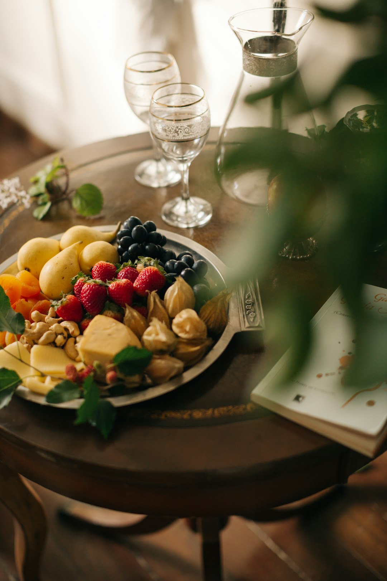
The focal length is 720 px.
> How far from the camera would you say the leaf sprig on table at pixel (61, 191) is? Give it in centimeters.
92.7 cm
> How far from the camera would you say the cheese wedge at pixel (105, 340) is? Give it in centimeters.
64.9 cm
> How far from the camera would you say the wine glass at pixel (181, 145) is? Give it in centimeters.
79.6 cm
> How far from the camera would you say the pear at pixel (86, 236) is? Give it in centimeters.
78.5 cm
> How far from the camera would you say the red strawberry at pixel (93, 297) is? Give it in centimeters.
68.9 cm
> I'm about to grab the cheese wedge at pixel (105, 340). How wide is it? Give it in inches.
2.0 in
